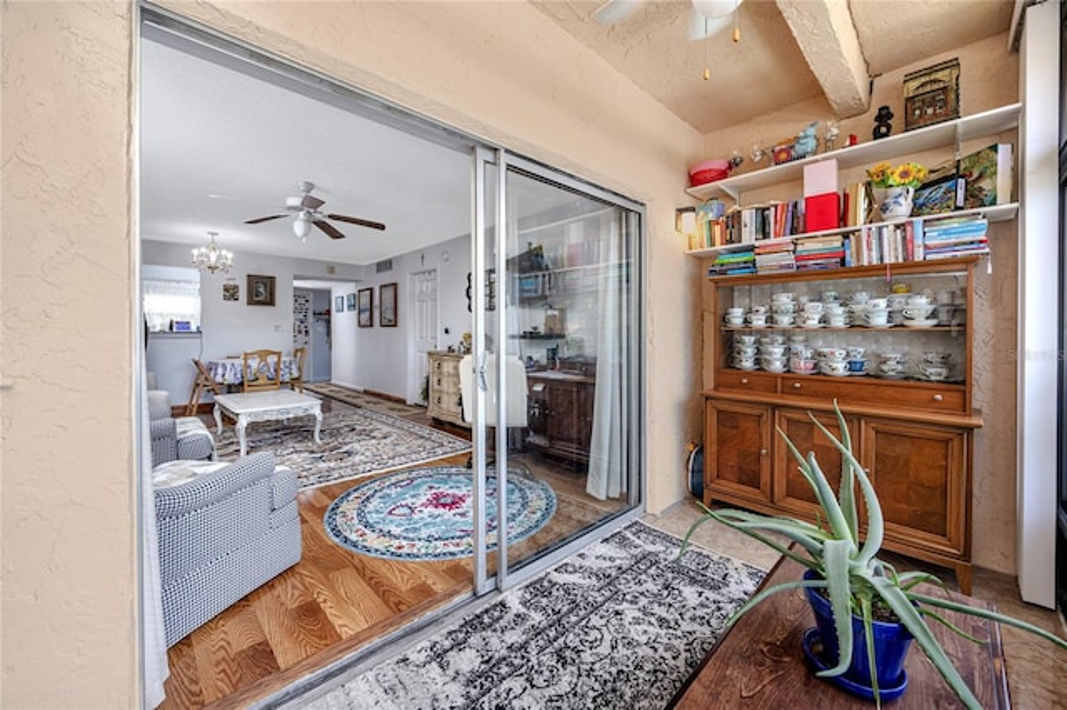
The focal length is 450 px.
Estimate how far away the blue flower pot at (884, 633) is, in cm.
88.3
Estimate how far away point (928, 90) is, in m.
2.27
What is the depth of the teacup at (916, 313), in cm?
230.5
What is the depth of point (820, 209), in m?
2.52
